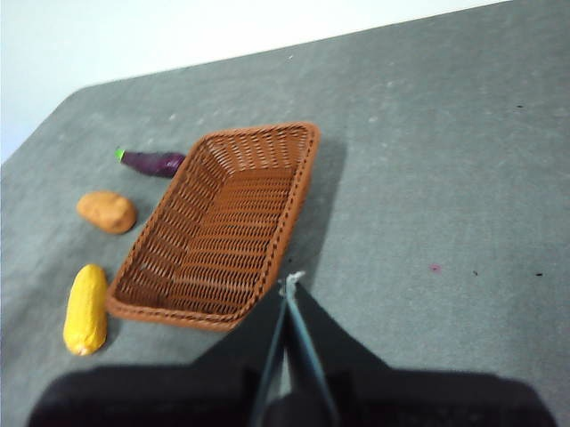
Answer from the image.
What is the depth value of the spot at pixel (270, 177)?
553 mm.

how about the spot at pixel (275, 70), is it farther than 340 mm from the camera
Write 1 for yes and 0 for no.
1

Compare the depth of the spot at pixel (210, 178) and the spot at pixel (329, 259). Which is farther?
The spot at pixel (210, 178).

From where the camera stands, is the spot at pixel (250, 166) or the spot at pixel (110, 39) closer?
The spot at pixel (250, 166).

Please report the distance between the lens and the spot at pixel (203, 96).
783 mm.

